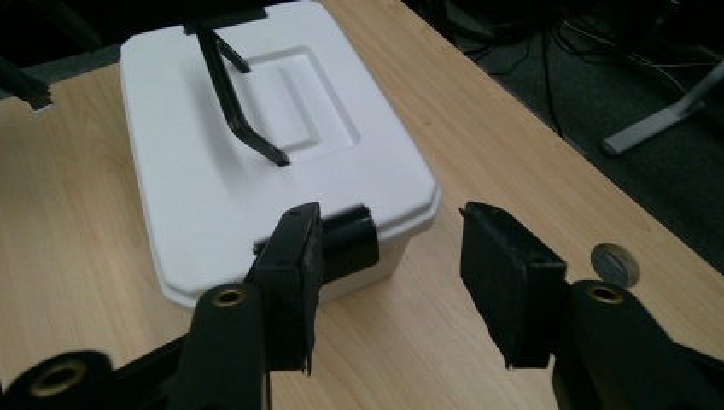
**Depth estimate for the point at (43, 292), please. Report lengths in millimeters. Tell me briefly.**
Along the camera's viewing axis, the point at (43, 292) is 333mm out.

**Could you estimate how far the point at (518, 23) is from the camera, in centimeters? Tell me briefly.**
From the viewpoint of this photo, the point at (518, 23) is 153.1cm away.

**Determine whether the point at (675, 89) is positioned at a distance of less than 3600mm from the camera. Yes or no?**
yes

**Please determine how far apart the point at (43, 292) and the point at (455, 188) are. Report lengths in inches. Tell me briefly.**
A string stretched from the point at (43, 292) to the point at (455, 188) would measure 16.2in.

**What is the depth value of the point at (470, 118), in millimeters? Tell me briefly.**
The depth of the point at (470, 118) is 466mm.

